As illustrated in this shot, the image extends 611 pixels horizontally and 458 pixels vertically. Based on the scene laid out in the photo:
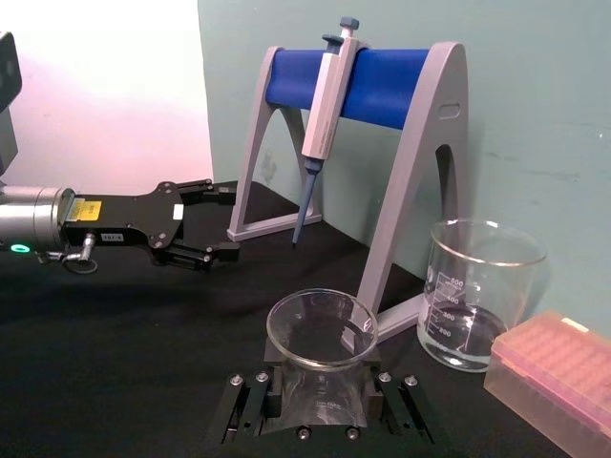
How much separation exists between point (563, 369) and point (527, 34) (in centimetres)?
27.9

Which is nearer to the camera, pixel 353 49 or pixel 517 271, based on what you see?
pixel 517 271

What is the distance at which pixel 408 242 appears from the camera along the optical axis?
1.645 ft

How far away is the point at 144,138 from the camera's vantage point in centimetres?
98.7

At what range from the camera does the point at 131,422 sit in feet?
0.94

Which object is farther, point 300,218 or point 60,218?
point 300,218

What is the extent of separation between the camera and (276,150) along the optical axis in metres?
0.76

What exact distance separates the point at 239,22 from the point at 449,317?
717 mm

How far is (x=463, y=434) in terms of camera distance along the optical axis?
286 mm

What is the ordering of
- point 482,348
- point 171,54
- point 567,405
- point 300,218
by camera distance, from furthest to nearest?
point 171,54
point 300,218
point 482,348
point 567,405

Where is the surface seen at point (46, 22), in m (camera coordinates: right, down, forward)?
(-0.559, -0.451, 0.812)

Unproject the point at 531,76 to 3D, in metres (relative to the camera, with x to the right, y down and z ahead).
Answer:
(0.202, -0.135, 0.329)

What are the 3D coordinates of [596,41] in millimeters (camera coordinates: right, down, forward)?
(225, -144, 286)

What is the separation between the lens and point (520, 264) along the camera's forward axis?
0.29m

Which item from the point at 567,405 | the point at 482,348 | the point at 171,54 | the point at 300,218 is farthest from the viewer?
the point at 171,54

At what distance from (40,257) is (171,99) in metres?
0.73

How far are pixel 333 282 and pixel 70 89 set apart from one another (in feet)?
2.67

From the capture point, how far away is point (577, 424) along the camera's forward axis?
262 mm

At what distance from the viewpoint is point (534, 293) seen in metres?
0.37

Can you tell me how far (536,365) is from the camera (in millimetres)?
284

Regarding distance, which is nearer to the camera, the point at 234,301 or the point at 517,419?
the point at 517,419

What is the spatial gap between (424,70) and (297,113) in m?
0.28

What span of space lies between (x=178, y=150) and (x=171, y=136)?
0.131 ft
